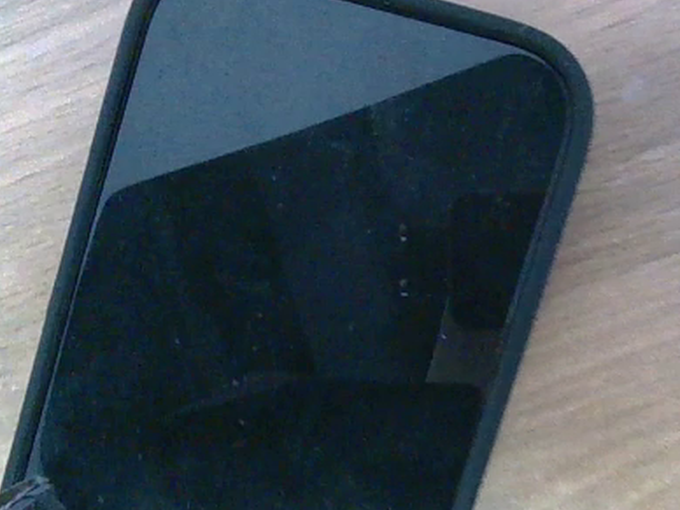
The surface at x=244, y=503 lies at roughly 10.9 cm from the camera.
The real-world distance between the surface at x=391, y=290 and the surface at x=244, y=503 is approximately 4.2 cm.
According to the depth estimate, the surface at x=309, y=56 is 10.6 cm from the camera.
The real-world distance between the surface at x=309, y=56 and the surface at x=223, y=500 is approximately 7.1 cm.
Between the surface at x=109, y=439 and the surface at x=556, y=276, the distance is 7.8 cm.
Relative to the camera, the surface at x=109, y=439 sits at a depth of 11.5 cm.
